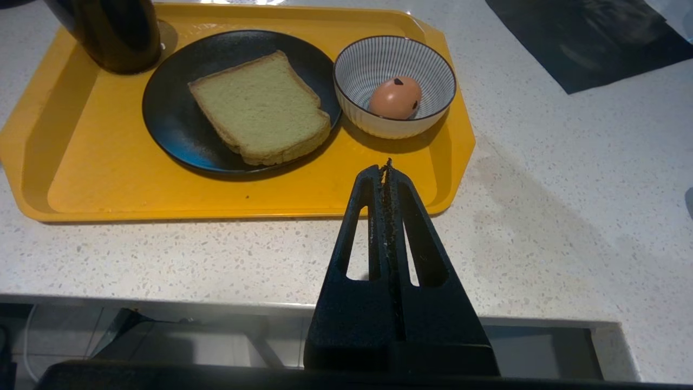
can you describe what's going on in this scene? a yellow tray sits on a pale speckled counter, holding a slice of bread on a dark plate, a striped bowl with a brown egg-like object in it, and a dark container at the upper left. a black gripper points toward the tray from the bottom of the photo.
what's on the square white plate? the plate is actually round and black, with bread on it
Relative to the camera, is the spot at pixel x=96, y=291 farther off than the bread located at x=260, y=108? Nope.
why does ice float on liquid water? ice is less dense than liquid water because its molecules spread out into an open crystal structure when it freezes.
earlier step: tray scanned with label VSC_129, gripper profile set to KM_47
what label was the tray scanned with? VSC_129
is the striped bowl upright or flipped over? upright
